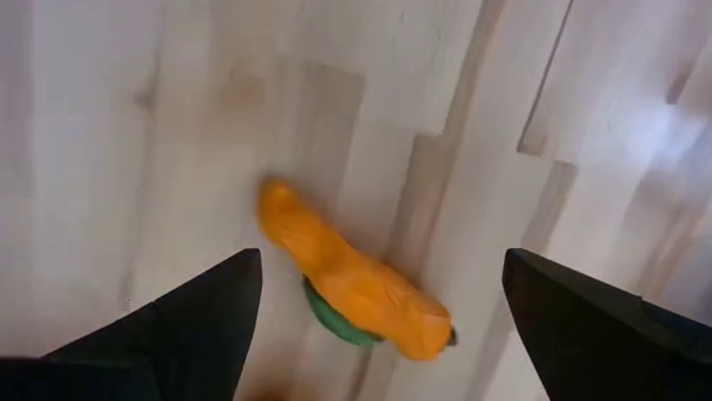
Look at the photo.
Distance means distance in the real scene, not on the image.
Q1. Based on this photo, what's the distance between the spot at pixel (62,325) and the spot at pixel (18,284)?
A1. ~3 cm.

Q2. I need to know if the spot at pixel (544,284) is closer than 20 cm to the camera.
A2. Yes.

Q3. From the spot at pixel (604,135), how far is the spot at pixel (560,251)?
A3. ~7 cm.

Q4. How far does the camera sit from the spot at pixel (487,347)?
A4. ~26 cm.

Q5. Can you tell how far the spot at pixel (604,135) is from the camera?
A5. ~23 cm.

